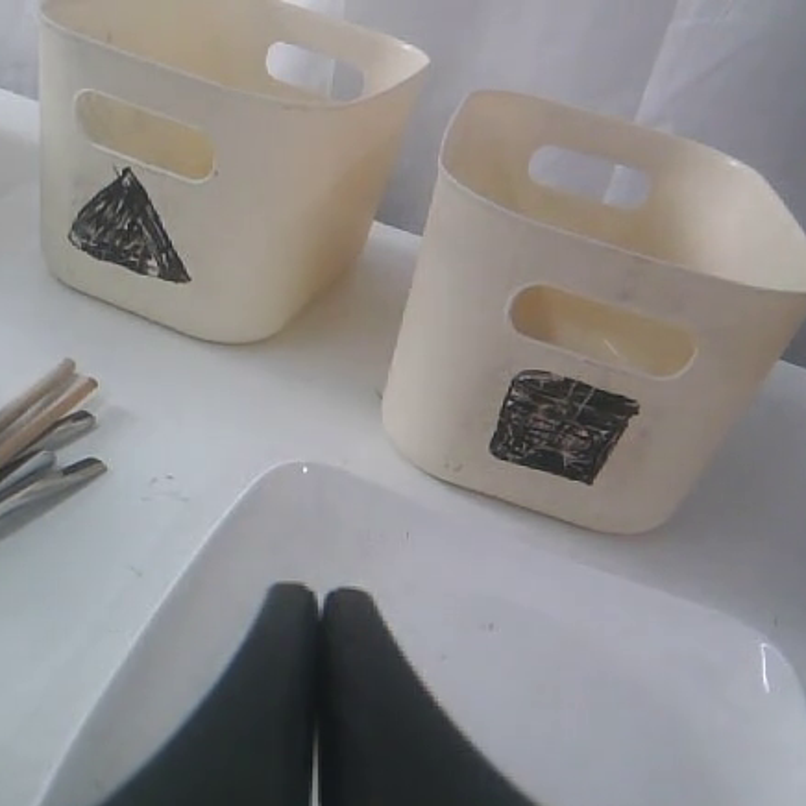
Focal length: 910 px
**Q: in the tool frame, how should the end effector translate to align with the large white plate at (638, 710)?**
Move 127 millimeters right and 163 millimeters down to align with the large white plate at (638, 710).

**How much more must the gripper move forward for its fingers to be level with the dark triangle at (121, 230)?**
Close to 397 millimeters.

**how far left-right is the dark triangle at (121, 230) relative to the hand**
From here, 104 millimeters left.

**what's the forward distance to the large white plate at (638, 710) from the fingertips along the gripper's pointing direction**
Close to 193 millimeters.

